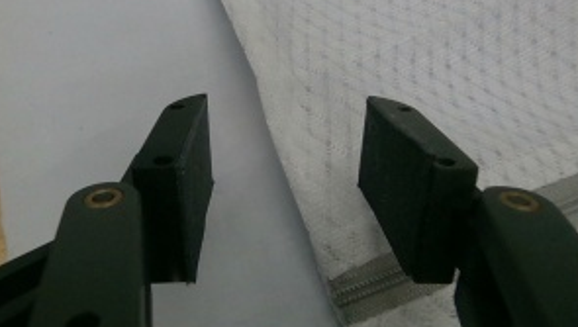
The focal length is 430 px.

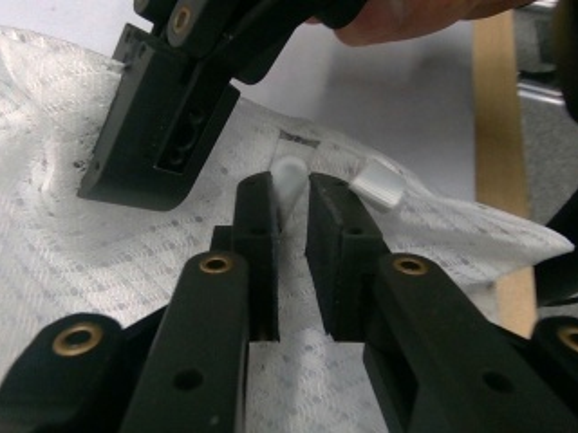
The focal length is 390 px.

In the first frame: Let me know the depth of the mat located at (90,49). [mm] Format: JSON {"answer_mm": 140}
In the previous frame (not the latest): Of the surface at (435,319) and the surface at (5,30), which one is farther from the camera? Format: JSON {"answer": "surface at (5,30)"}
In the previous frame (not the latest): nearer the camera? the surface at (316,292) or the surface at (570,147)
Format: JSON {"answer": "surface at (316,292)"}
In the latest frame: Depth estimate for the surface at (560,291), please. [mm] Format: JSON {"answer_mm": 310}
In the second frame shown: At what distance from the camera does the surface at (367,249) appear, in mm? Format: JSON {"answer_mm": 80}
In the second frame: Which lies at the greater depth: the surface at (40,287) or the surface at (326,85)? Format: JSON {"answer": "surface at (326,85)"}
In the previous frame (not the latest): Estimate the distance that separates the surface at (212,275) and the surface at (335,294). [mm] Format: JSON {"answer_mm": 32}
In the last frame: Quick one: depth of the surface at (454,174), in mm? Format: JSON {"answer_mm": 156}
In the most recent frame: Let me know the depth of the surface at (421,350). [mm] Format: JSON {"answer_mm": 56}
